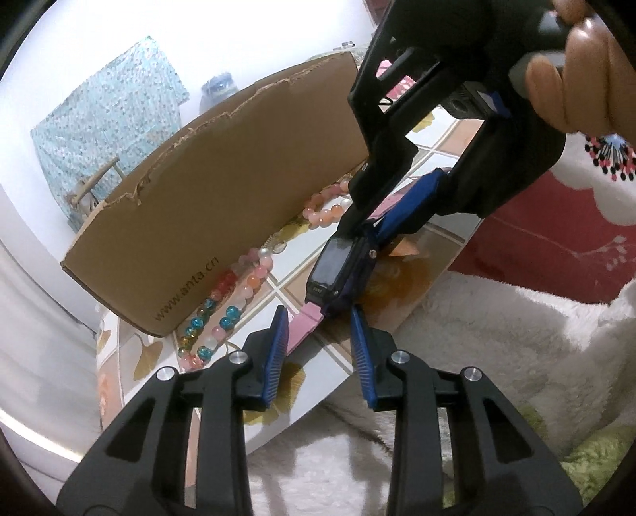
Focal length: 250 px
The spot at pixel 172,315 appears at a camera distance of one hundred eighty-eight millimetres.
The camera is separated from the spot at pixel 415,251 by one hundred fifty-five millimetres.
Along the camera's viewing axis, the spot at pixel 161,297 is one hundred seventy-five millimetres out.
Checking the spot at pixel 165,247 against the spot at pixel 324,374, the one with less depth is the spot at pixel 324,374.
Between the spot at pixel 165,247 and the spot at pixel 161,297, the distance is forty-six millimetres.
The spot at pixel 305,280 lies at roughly one hundred seventy-four millimetres from the camera.
